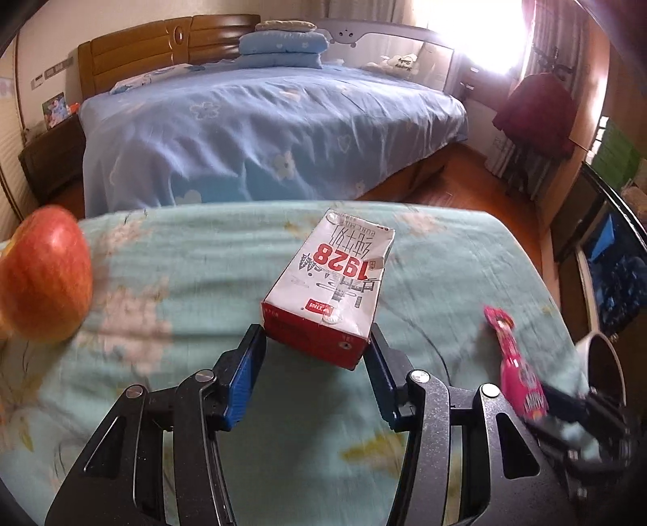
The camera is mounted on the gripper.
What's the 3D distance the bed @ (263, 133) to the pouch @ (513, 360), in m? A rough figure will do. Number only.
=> 0.35
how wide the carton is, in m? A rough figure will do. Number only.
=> 0.05
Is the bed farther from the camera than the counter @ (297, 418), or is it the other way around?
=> bed
